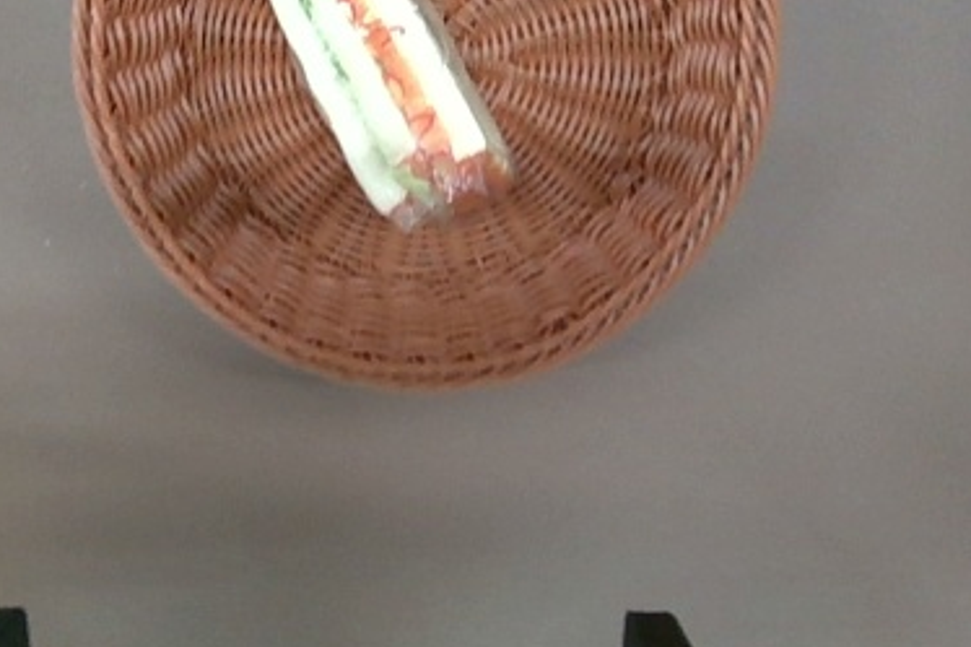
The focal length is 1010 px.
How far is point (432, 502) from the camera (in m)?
0.547
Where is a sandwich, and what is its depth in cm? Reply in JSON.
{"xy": [380, 58], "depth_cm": 37.4}
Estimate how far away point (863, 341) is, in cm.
51.0
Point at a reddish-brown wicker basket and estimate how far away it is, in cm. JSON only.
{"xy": [608, 261], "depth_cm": 46.0}
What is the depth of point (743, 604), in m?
0.563
